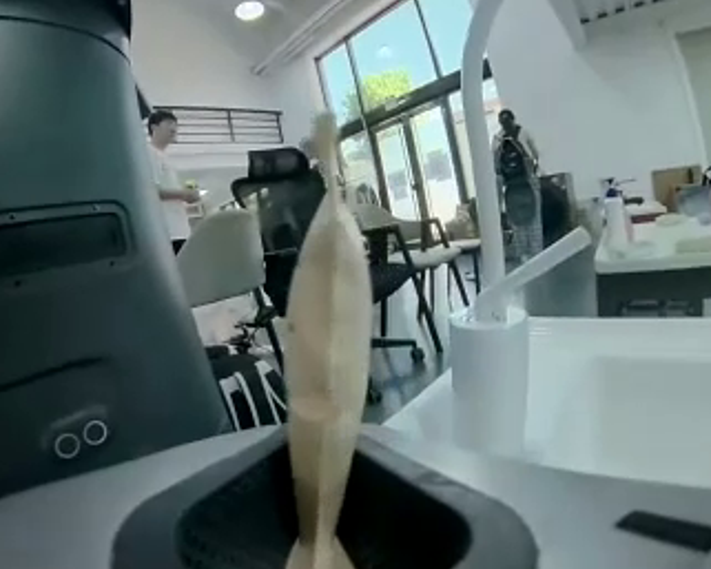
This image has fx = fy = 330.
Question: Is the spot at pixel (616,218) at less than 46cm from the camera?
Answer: No.

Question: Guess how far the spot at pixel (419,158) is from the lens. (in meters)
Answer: 5.154

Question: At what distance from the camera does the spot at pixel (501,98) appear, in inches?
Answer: 154.5

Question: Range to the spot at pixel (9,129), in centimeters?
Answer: 16.3

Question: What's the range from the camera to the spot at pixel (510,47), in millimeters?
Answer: 3614

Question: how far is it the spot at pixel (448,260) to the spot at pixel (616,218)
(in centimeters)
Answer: 96.3

